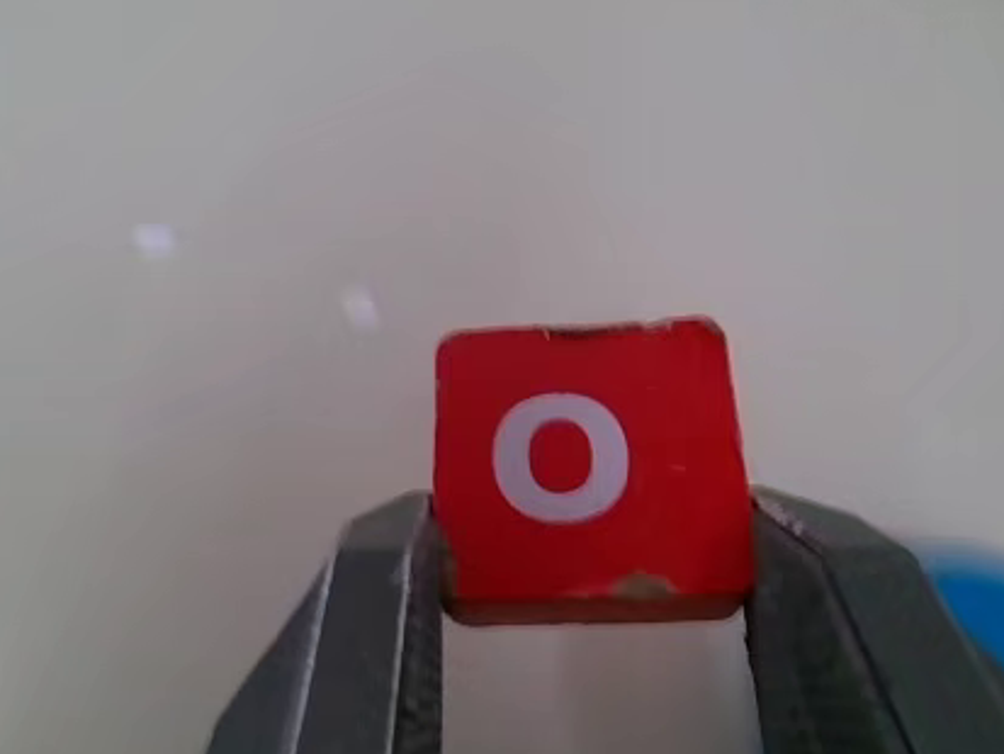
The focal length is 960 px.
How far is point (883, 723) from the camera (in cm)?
6.2
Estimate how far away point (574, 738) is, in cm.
10.1
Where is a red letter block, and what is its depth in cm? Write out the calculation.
Position in the image: (591, 499)
Edges: (437, 482), (743, 466)
Size in pixels = sqrt((743 - 437)^2 + (482 - 466)^2) = 306 px
Real size ≈ 3.1 cm
Depth = focal length * real size / size in pixels = 960 * 3.1 / 306 = 9.7 cm
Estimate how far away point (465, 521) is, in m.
0.097
